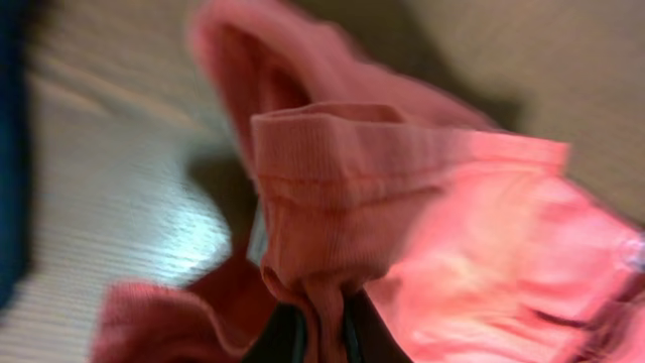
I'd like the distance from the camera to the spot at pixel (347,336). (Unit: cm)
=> 7.2 centimeters
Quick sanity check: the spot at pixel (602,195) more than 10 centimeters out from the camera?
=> yes
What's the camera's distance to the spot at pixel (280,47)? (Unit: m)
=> 0.162 meters
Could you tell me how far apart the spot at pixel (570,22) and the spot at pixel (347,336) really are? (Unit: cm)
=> 24.1 centimeters
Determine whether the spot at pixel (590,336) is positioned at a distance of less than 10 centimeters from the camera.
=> no
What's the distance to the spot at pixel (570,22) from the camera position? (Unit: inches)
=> 8.0 inches
